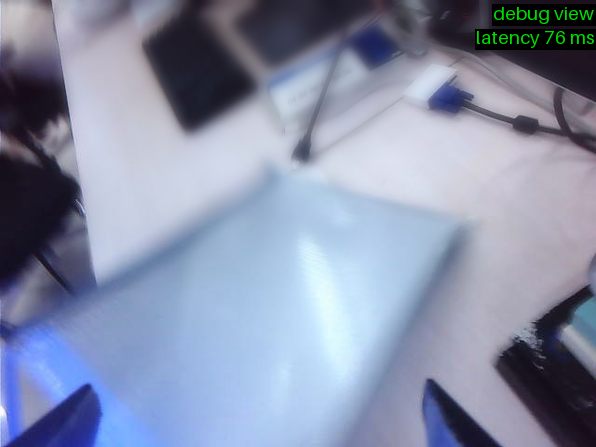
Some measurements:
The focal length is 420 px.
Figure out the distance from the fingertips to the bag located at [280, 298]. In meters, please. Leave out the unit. 0.344
